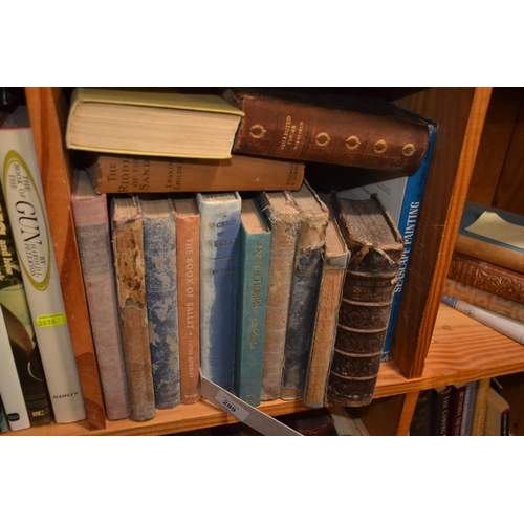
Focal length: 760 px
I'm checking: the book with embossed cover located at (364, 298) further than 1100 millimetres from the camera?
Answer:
no
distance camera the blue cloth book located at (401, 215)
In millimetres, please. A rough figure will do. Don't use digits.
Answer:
seven hundred thirty-two millimetres
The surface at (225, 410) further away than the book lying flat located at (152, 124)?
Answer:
yes
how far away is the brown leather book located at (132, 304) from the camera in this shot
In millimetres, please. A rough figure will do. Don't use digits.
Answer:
six hundred seventy-three millimetres
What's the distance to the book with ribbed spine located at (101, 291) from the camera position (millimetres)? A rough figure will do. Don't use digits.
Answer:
six hundred sixty-four millimetres
